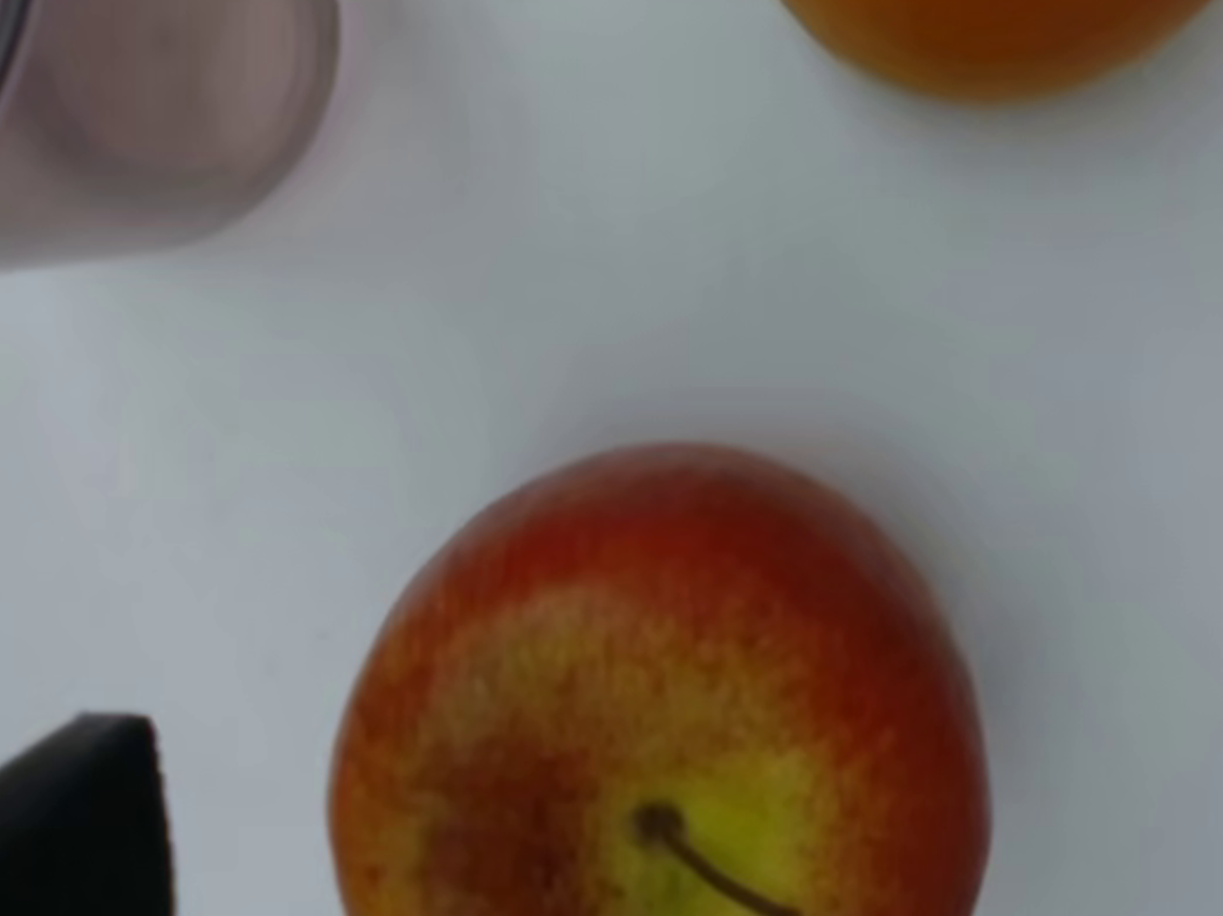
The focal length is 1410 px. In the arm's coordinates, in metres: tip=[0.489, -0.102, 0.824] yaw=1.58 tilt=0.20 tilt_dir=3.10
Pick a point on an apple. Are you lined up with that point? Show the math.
Apple: pixel (659, 732)
Spot straight below the gripper: (727, 671)
Error right in the image ≈ -0.007 m
Error up in the image ≈ -0.007 m
Image right, in the arm's axes = (cos(yaw), sin(yaw)) = (cos(1.58), sin(1.58)) = (-0.009, 1.000)
Image up, in the arm's axes = (-sin(yaw), cos(yaw)) = (-1.000, -0.009)
Move = error right * image right + error up * image up = -0.007 * (-0.009, 1.000) + (-0.007) * (-1.000, -0.009) = (0.007, -0.007) m
Target = tip + move = (0.489, -0.102) + (0.007, -0.007) = (0.496, -0.109) m
Distance to move = sqrt(0.007^2 + (-0.007)^2) = 0.010 m
Lined up (within 0.02 m)? 0.010 < 0.02, so yes
